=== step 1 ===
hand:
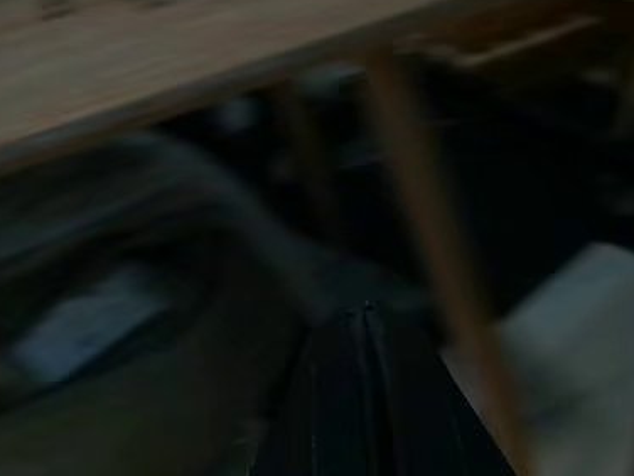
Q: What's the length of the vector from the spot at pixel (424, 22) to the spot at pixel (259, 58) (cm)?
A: 11.7
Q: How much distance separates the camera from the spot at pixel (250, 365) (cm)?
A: 87.4
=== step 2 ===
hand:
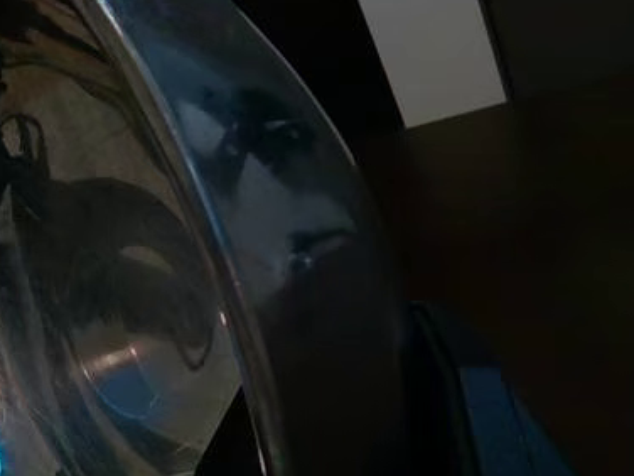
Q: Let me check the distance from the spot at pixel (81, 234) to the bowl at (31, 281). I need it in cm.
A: 2.3
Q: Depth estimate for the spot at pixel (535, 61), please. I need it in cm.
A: 91.6
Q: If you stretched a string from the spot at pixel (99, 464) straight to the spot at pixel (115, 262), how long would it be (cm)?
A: 5.3
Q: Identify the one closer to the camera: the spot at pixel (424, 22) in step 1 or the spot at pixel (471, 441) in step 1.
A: spot at pixel (471, 441) in step 1
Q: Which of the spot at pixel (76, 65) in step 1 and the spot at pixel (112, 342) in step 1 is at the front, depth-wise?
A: spot at pixel (76, 65) in step 1
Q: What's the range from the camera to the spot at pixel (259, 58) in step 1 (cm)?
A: 41.2
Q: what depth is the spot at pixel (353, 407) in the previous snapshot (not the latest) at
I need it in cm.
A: 7.7
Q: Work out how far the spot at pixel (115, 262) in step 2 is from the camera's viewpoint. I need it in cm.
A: 14.2
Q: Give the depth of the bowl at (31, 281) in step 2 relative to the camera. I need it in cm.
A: 15.6
